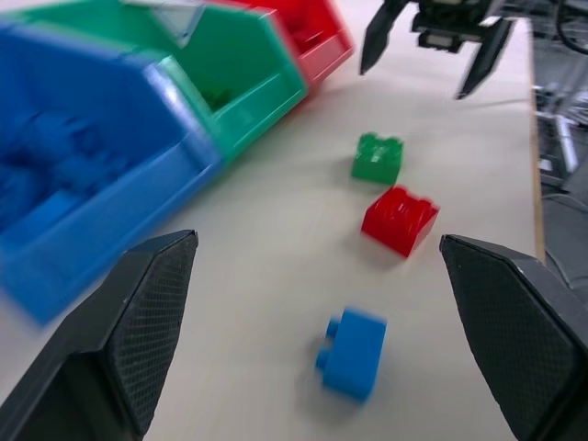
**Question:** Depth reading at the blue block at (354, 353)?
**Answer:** 152 mm

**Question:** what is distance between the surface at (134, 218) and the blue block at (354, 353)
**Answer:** 120 mm

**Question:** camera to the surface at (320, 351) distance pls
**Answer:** 155 mm

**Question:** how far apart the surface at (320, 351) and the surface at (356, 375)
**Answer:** 18 mm

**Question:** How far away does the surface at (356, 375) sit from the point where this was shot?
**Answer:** 146 mm

